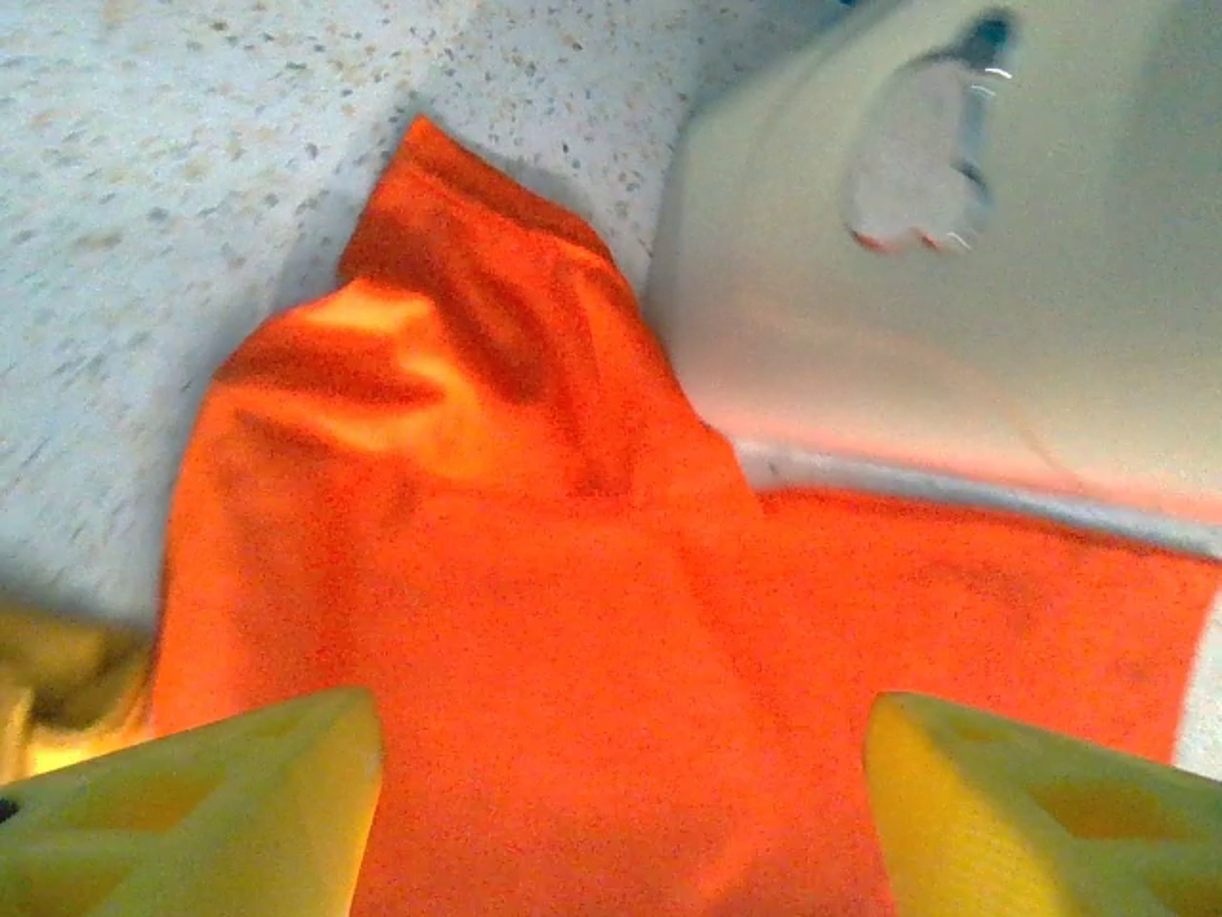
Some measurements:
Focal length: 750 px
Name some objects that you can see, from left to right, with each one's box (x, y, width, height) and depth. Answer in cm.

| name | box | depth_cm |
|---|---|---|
| yellow object | [0, 594, 153, 191] | 18.3 |
| orange cloth | [155, 120, 1063, 797] | 22.9 |

